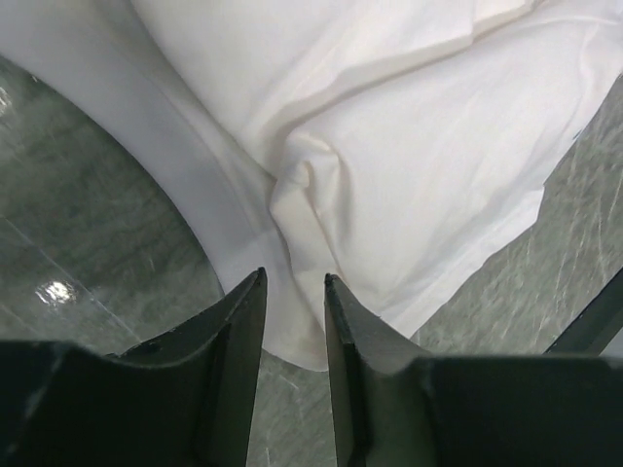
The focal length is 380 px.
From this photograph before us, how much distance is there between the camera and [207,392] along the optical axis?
0.215ft

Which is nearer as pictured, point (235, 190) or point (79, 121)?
point (79, 121)

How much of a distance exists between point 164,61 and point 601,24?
25.3 centimetres

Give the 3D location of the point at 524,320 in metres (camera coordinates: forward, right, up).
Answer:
(0.370, 0.209, -0.083)

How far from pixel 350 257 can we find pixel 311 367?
87 mm

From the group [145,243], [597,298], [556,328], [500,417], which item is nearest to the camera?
[500,417]

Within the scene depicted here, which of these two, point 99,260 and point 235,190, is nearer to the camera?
point 99,260

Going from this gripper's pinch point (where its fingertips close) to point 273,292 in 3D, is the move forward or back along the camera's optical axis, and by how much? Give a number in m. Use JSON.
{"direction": "forward", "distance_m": 0.050}

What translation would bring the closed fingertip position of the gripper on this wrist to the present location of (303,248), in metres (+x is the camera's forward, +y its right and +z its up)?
(0.044, 0.002, 0.011)

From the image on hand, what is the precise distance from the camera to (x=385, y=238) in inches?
7.35

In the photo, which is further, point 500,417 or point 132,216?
point 132,216

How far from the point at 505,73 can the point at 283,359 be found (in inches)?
7.80

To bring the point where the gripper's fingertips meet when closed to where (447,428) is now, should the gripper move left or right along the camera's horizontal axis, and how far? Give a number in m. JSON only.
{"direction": "right", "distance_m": 0.017}

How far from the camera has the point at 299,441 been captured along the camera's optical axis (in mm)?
248

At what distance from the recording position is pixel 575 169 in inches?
13.00

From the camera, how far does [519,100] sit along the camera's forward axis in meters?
0.21

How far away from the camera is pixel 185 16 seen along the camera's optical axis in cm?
13.9

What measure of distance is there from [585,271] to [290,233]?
0.39m

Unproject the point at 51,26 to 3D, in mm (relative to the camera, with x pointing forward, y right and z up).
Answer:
(120, -83, 67)

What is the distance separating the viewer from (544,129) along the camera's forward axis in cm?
22.9

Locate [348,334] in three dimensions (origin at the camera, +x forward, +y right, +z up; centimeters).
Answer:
(8.7, 0.9, -2.2)

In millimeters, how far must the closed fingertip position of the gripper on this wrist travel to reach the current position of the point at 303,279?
56

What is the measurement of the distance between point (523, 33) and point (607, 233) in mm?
316

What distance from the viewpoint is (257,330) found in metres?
0.12

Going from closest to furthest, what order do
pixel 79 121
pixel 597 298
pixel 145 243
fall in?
1. pixel 79 121
2. pixel 145 243
3. pixel 597 298

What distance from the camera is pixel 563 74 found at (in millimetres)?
221

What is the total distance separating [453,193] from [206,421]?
180 mm
